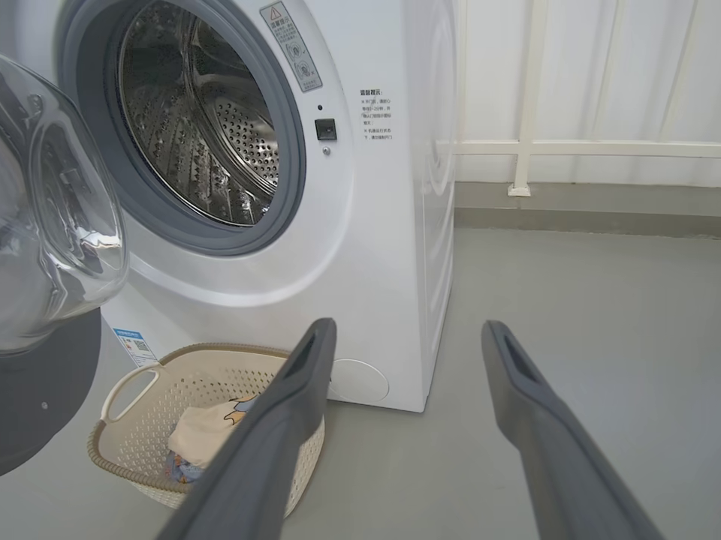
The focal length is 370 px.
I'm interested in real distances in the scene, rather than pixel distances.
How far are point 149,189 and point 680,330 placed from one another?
3.161 feet

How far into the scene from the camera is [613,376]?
0.600m

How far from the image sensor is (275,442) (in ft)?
0.219

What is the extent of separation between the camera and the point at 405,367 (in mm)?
522

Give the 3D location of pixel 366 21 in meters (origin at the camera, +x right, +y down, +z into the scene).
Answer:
(0.005, -0.211, 0.310)

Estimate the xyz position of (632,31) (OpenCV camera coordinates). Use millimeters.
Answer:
(705, -624, 872)

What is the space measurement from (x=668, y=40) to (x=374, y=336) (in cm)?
108.7

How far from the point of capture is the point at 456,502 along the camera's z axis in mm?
475

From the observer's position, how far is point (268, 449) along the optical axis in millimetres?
65

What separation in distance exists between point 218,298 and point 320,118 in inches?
12.55

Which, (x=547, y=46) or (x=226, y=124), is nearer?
(x=226, y=124)

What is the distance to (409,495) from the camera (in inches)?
19.37

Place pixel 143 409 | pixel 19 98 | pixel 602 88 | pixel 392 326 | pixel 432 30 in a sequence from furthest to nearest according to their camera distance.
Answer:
pixel 602 88 > pixel 143 409 > pixel 392 326 > pixel 432 30 > pixel 19 98

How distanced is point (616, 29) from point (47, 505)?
1505mm

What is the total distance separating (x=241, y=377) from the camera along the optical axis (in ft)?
2.045

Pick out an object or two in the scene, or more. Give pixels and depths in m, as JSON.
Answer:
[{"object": "basket", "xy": [143, 383], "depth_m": 0.566}]

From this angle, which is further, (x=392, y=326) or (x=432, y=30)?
(x=392, y=326)

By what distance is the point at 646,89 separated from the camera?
925 mm
